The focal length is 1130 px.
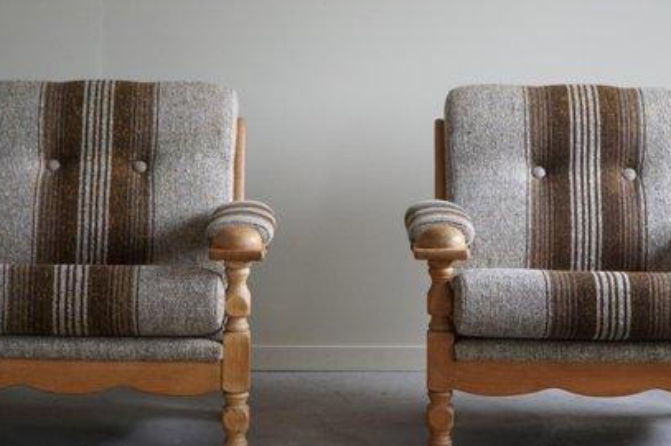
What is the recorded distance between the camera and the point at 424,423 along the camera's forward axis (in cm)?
300

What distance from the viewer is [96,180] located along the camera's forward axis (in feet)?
9.58

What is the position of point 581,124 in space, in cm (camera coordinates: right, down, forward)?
(64, -26, 296)

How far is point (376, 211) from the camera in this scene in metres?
3.54

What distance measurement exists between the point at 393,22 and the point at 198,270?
128 cm

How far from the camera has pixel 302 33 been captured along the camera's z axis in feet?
11.5

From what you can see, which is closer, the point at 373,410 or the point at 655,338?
the point at 655,338

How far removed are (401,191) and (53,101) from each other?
3.67 ft

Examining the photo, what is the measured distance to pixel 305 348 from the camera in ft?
11.7

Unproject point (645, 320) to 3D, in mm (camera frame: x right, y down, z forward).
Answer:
(675, 212, 2462)

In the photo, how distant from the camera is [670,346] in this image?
251 cm

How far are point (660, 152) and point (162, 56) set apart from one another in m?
1.53

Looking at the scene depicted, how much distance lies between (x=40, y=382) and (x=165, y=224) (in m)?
0.55

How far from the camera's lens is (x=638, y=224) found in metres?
2.89

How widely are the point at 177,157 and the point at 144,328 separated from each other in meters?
0.59

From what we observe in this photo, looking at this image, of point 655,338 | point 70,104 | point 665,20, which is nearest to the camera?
point 655,338

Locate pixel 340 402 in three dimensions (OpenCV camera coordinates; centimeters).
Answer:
(1, 51, 319)

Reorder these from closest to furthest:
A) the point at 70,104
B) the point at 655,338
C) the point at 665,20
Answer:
the point at 655,338, the point at 70,104, the point at 665,20

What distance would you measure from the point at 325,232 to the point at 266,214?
865 millimetres

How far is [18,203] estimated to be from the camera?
289 centimetres

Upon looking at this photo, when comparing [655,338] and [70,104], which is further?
[70,104]

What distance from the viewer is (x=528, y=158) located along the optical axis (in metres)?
2.96

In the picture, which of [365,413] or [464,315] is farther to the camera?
[365,413]
